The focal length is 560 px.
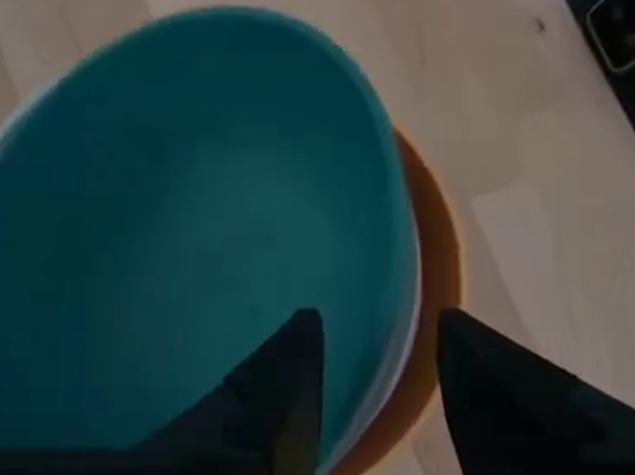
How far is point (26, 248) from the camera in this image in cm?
18.7

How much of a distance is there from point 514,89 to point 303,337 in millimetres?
299

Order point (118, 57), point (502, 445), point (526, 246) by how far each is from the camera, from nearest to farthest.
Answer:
point (502, 445)
point (118, 57)
point (526, 246)

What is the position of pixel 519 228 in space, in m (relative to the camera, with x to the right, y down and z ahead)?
(0.119, -0.005, 0.322)

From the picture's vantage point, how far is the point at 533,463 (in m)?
0.065

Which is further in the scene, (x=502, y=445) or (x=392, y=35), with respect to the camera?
(x=392, y=35)

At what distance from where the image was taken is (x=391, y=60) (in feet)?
1.104

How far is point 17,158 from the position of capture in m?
0.183

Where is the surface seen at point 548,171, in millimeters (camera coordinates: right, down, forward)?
(140, -40, 330)

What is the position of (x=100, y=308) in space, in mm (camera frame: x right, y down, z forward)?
(-75, 25, 193)

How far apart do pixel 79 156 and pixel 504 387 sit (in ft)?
0.540

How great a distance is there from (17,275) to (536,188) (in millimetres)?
273

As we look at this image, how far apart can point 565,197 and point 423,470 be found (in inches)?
7.02

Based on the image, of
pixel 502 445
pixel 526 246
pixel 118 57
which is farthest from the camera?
pixel 526 246

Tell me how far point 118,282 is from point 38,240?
0.030 m

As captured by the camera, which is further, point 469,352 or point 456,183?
point 456,183

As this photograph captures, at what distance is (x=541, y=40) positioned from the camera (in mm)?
347

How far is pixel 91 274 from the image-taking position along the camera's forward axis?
7.64 inches

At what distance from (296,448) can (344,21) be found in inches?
12.42

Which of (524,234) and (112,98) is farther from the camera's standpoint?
(524,234)

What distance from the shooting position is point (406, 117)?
330 millimetres

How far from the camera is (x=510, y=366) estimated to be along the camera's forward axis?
7.8 centimetres

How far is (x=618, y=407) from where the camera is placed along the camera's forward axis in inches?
2.57
